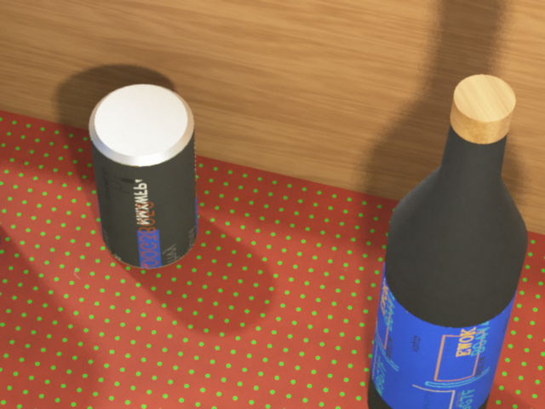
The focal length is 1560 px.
Depth to the can @ (x=145, y=175), please. (in centimeters)
97.3 cm.
The surface at (x=390, y=388) — depth? (in centimeters)
94.1 cm.
Which of these is closer to the viewer: the surface at (x=328, y=353) or the surface at (x=467, y=351)?
The surface at (x=467, y=351).
Where along the depth axis is the surface at (x=113, y=242), counting from the camera? (in centimeters)
104.7 cm.
What is the depth value of the surface at (x=329, y=105)? (in centimeters)
103.6 cm.
Depth to the bottle @ (x=451, y=266), please. (in centimeters)
82.4 cm.
What's the 3D distance the bottle @ (x=451, y=266) to the can @ (x=145, y=175)? (in centimeters)
23.4 cm.
